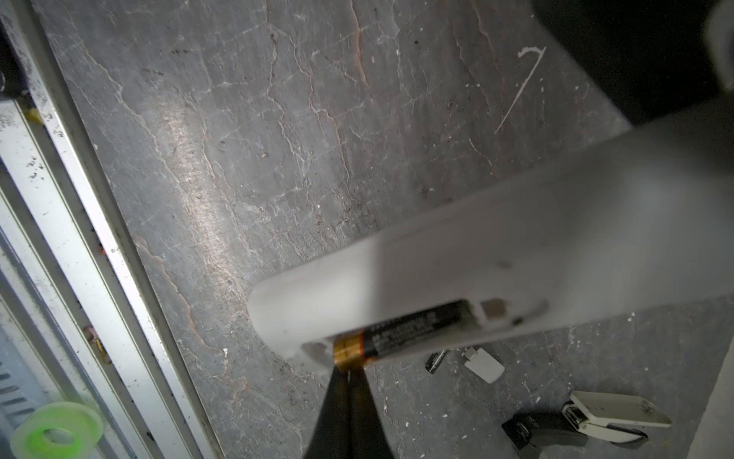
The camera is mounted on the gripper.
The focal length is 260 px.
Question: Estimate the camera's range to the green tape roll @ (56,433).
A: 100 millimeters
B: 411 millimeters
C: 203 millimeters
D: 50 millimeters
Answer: C

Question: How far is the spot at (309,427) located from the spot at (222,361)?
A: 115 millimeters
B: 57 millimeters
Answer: A

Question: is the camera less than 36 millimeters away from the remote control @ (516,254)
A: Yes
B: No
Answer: B

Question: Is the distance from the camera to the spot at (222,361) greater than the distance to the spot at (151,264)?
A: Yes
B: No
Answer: A

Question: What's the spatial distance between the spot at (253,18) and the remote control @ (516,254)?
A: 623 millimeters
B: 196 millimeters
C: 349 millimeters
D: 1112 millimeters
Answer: B

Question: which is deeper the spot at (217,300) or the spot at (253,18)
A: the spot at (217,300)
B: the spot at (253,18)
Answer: A

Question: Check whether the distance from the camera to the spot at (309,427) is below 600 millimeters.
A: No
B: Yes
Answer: B

